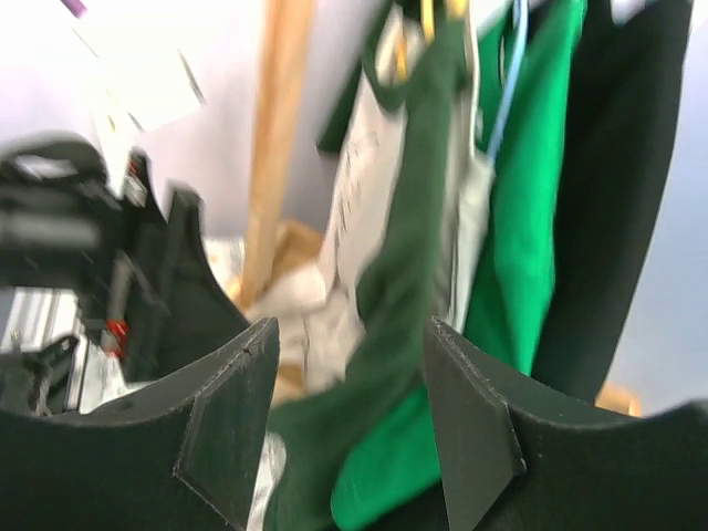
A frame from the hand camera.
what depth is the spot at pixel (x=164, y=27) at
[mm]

Looks like 442 mm.

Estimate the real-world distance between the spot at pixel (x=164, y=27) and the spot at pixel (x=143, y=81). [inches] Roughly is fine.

12 in or so.

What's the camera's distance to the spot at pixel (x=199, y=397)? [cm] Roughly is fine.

Depth: 8 cm.

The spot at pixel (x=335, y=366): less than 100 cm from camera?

yes

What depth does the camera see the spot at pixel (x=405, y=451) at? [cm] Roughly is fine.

The spot at pixel (x=405, y=451) sits about 21 cm away.

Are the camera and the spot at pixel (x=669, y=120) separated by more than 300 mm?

no

